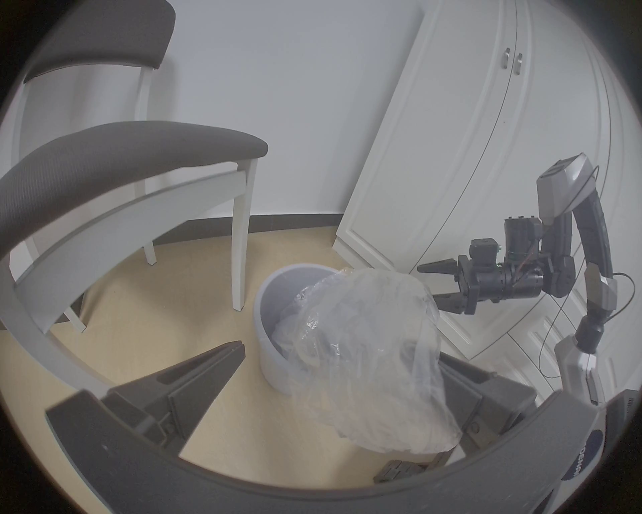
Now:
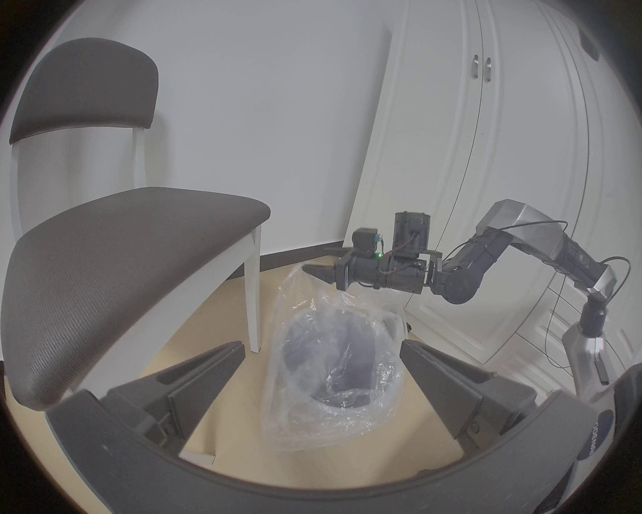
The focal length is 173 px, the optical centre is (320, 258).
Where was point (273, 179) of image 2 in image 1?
[278, 136]
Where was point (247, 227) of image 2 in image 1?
[240, 153]
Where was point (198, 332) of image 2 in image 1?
[181, 284]
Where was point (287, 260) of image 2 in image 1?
[282, 224]
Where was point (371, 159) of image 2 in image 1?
[385, 130]
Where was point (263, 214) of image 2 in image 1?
[260, 149]
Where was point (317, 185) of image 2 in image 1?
[324, 150]
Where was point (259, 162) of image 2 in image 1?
[267, 116]
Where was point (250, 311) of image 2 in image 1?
[234, 262]
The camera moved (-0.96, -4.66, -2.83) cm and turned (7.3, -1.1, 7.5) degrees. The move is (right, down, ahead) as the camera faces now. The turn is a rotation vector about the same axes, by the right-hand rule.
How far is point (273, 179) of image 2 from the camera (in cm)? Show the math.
In image 1: (278, 136)
Lens distortion: too large to triangulate
Depth: about 66.7 cm
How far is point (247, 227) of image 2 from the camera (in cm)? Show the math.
In image 1: (240, 153)
Lens distortion: too large to triangulate
Depth: about 22.0 cm
